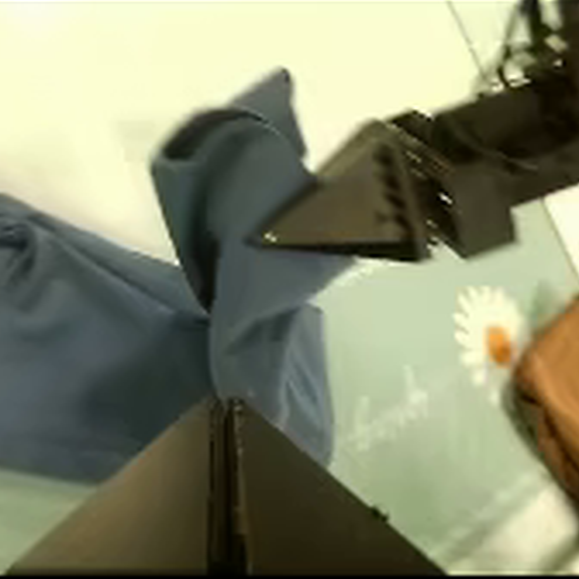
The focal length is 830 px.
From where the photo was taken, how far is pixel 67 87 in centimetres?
58.6

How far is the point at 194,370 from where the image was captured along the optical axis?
1.872 feet

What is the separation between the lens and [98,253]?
555 mm

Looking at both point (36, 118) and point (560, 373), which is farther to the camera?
point (560, 373)

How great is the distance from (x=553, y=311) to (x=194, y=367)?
1.455 feet

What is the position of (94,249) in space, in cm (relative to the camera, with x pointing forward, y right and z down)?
(55.4, -13.2, -2.7)

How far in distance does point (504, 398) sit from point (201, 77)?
1.295 ft

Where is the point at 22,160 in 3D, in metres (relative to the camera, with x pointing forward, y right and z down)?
(0.546, -0.179, -0.087)

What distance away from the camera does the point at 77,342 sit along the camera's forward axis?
0.526 metres

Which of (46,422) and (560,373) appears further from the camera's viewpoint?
(560,373)

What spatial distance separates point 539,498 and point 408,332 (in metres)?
0.199

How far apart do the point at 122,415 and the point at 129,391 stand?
1.7cm

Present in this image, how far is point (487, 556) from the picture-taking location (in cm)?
69.4

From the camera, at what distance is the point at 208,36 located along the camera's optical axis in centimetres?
68.7

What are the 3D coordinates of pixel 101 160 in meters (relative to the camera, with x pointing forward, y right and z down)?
(0.585, -0.134, -0.092)

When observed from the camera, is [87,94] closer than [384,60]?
Yes

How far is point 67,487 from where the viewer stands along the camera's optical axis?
491 mm

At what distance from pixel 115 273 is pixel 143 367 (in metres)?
0.068

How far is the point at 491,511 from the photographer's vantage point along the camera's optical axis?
0.714 meters

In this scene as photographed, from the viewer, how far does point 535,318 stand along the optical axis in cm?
83.9

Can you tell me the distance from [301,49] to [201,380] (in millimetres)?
342
